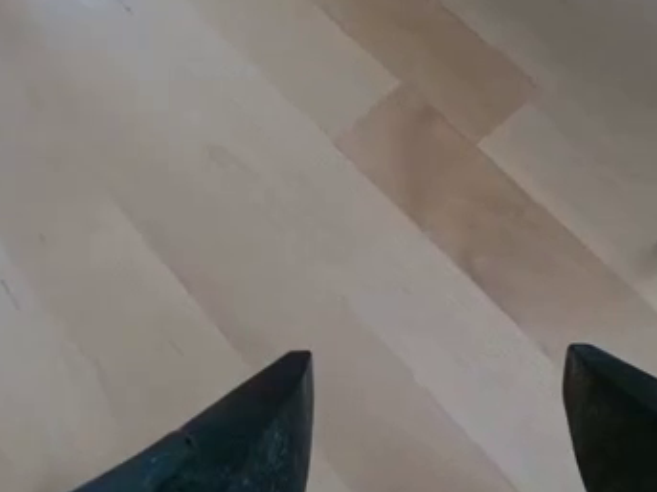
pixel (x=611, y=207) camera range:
26.6cm.
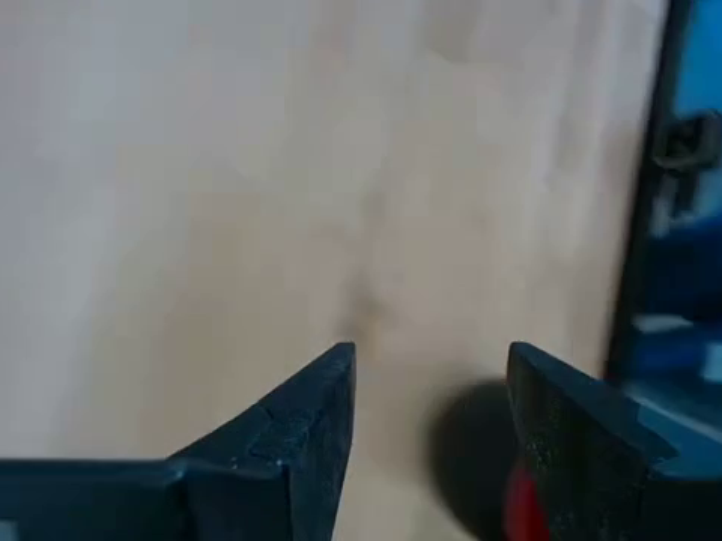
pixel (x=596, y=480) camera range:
6.7cm.
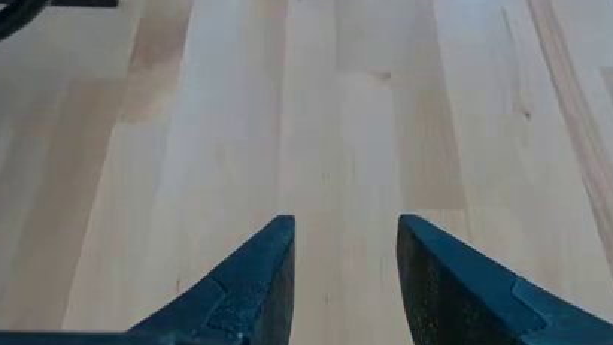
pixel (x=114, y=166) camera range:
38.0cm.
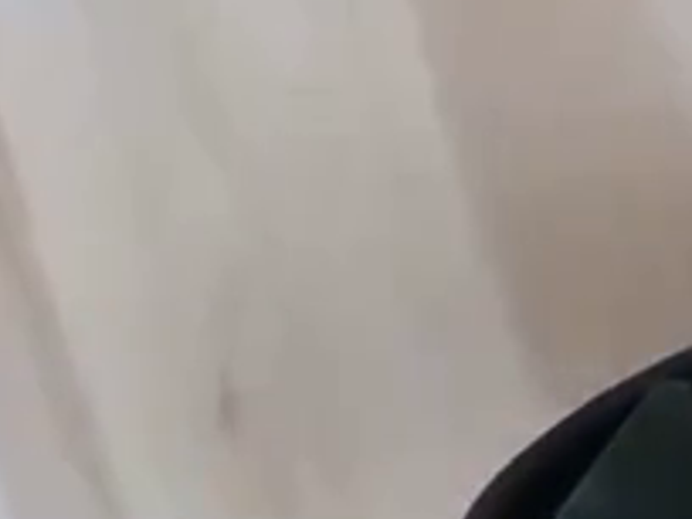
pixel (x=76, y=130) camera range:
25.3cm.
